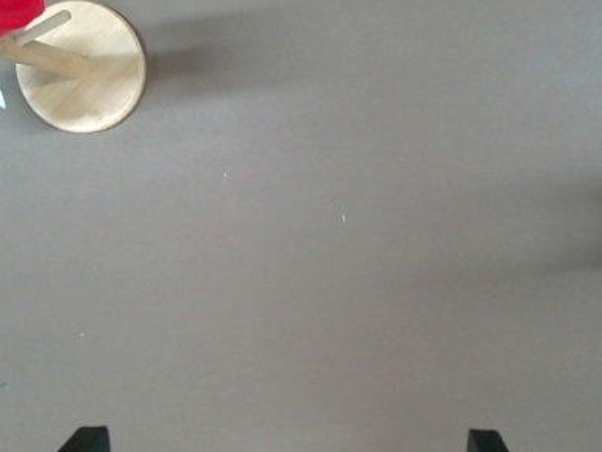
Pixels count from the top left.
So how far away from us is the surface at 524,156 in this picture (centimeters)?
About 58.3 cm
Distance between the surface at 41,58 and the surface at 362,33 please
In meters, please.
About 0.285 m
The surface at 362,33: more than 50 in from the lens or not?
No
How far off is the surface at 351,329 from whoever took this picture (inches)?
About 24.4 in
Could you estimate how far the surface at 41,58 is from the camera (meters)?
About 0.503 m
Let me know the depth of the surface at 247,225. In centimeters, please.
About 61.3 cm
